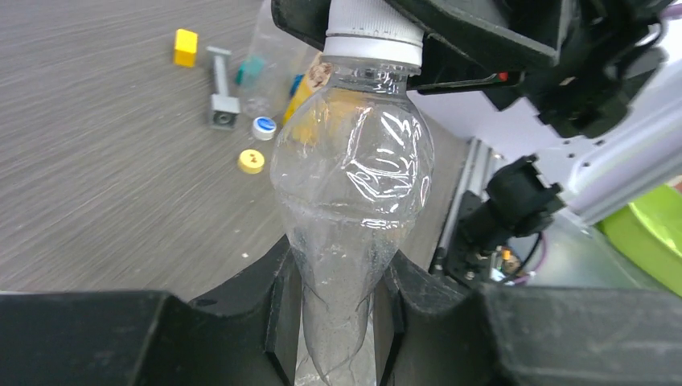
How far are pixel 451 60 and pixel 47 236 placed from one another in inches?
13.23

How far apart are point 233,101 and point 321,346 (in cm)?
39.2

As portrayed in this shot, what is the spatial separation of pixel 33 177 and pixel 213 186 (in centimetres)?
15.6

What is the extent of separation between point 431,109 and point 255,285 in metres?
0.724

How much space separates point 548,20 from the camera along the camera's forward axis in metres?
0.115

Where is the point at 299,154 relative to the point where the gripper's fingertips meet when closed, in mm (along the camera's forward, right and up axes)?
(-47, -9, 30)

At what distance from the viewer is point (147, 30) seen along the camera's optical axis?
0.500 m

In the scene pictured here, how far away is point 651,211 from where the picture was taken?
936mm

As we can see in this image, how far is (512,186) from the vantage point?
1.430ft

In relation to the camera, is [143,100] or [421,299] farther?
[143,100]

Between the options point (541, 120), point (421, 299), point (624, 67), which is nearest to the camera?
point (421, 299)

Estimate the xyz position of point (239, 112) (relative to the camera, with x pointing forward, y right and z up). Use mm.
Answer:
(480, -141, 112)

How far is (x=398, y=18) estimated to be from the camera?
0.310ft

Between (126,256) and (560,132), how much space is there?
37.2 cm

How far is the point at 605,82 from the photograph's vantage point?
0.216 meters

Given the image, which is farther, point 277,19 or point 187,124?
point 187,124

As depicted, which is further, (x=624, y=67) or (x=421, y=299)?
(x=624, y=67)

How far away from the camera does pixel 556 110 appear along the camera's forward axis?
0.242 m

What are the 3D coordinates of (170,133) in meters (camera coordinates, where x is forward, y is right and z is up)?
(0.407, -0.200, 0.072)

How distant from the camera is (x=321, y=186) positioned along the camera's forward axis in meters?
0.099

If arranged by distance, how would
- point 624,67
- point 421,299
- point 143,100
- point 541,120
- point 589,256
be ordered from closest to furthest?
point 421,299, point 624,67, point 541,120, point 143,100, point 589,256

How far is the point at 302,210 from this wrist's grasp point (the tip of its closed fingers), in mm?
51

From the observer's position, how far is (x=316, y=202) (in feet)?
0.325

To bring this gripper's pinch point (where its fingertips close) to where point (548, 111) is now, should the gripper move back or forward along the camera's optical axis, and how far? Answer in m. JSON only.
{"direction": "forward", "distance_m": 0.102}

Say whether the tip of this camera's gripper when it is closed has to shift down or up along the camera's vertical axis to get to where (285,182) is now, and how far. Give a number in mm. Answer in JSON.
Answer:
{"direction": "up", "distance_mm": 22}

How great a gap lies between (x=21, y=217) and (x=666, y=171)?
35.71 inches

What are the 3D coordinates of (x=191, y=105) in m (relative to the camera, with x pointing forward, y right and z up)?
(0.449, -0.195, 0.114)
